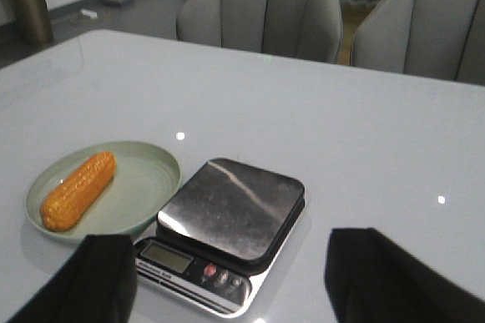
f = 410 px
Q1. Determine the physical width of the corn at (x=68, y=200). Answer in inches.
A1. about 1.7 inches

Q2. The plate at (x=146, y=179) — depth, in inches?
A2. about 22.3 inches

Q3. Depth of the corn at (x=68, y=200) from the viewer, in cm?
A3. about 48.5 centimeters

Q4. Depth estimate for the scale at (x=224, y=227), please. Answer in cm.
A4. about 44.0 centimeters

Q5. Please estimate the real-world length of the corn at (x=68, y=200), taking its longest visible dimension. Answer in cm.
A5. about 12.9 centimeters

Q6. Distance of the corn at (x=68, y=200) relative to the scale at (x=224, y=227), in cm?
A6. about 19.0 centimeters

